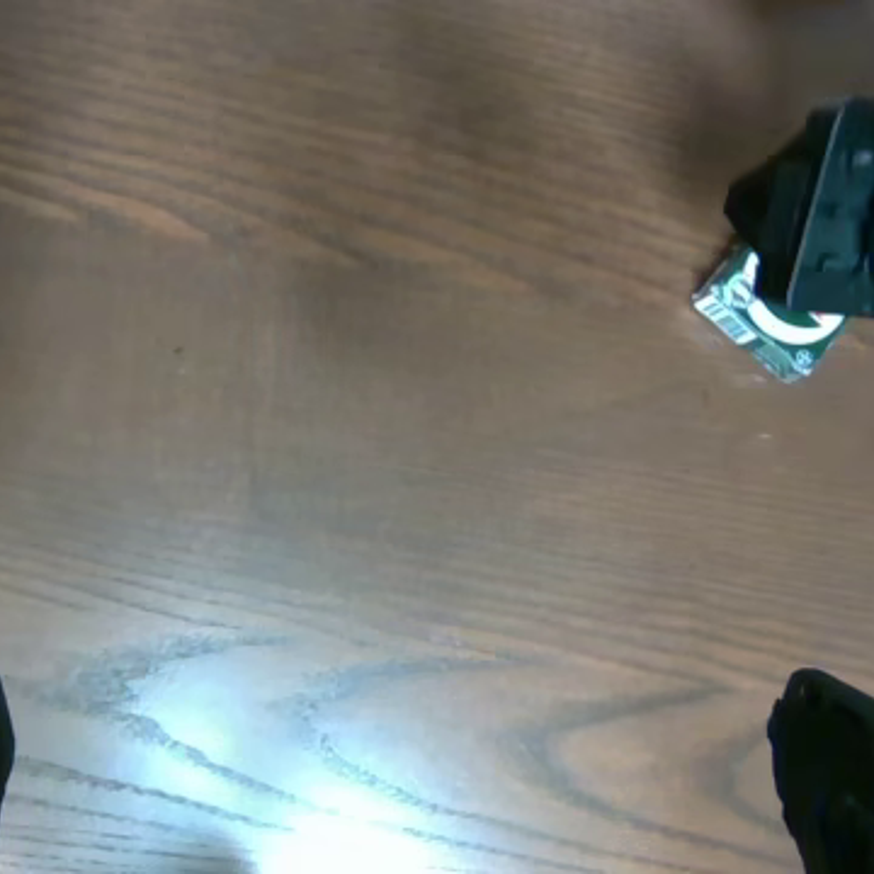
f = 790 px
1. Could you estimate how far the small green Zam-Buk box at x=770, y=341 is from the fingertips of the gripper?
35.6cm, roughly.
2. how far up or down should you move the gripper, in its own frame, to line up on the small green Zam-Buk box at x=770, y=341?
Move the gripper 5.4cm down.
